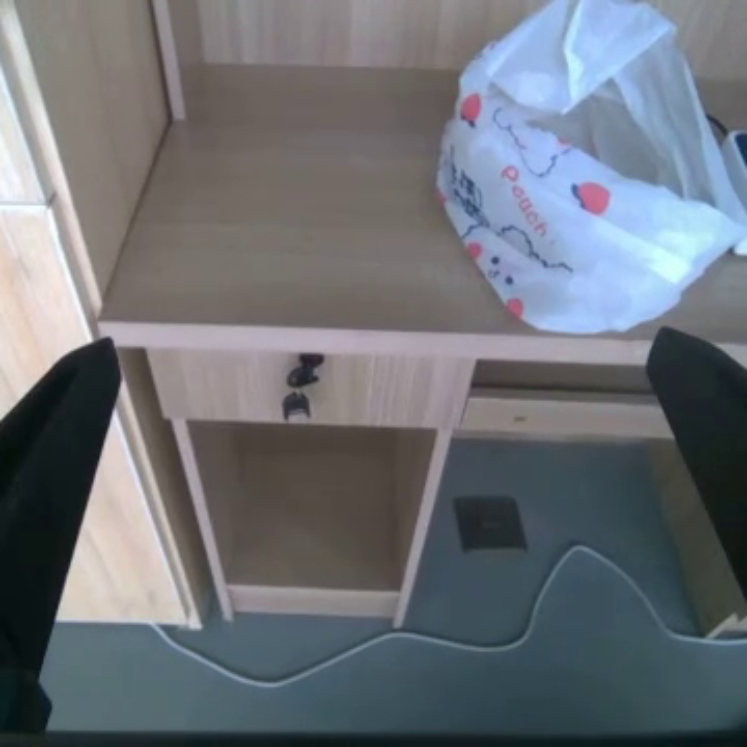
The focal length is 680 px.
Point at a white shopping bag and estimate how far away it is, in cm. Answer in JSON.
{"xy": [596, 214], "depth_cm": 48.5}
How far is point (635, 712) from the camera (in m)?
0.943
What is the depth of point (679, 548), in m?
1.055
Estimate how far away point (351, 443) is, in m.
1.085
